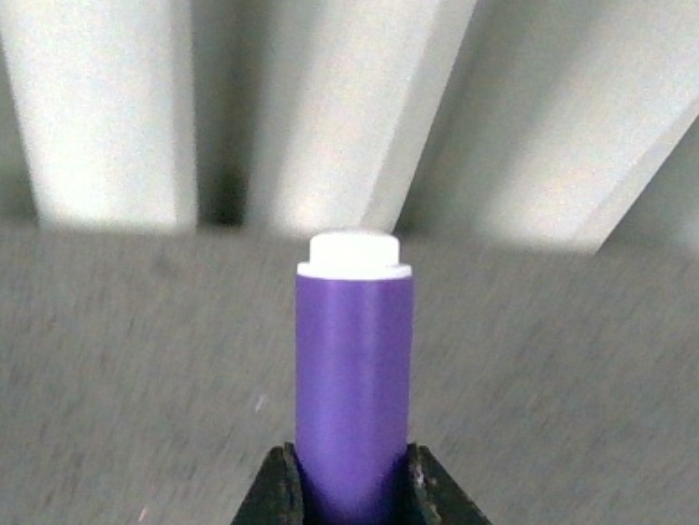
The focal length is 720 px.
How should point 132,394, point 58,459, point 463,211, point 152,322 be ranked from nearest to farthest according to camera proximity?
point 58,459, point 132,394, point 152,322, point 463,211

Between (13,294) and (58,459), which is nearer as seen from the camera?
(58,459)

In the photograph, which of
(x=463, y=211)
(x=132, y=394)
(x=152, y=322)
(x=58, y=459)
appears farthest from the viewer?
(x=463, y=211)

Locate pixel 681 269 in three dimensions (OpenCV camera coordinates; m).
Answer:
(0.189, 0.005, 0.431)

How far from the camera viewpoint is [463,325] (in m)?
0.367

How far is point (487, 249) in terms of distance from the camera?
40.8cm

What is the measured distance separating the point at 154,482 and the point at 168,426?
0.085ft

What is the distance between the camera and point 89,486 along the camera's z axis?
0.885 feet

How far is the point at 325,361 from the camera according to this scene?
0.277 feet

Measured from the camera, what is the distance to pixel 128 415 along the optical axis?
294 mm

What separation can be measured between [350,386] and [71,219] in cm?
31.4

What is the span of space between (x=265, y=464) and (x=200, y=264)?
274 millimetres

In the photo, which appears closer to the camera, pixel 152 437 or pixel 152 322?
pixel 152 437

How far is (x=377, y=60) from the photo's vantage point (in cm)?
30.2

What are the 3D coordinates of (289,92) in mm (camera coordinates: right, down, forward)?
(-28, -75, 329)

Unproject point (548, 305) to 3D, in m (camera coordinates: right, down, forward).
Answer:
(0.104, 0.023, 0.390)

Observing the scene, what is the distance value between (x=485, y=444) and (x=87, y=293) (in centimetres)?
19.7

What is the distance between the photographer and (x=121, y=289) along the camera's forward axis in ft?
1.102

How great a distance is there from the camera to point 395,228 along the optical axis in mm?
426

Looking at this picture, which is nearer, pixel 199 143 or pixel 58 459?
pixel 58 459

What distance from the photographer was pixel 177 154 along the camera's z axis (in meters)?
0.330

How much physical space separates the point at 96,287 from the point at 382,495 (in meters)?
0.277

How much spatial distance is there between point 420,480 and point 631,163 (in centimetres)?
31.8
